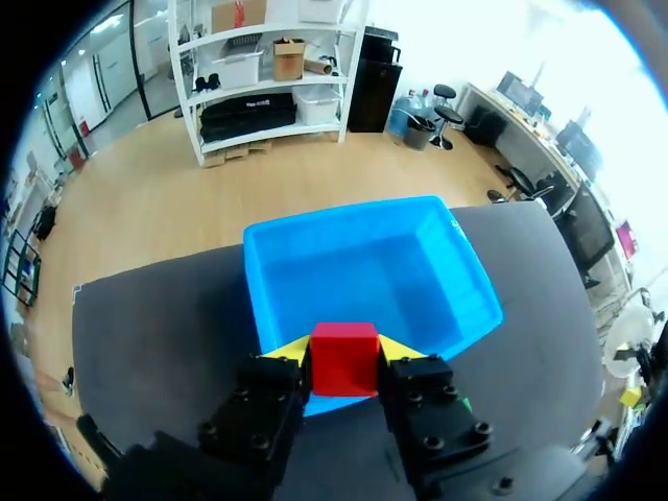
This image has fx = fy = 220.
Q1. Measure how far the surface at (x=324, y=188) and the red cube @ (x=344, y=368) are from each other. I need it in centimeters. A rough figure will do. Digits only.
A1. 129

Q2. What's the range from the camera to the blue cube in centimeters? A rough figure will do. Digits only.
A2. no blue cube in view

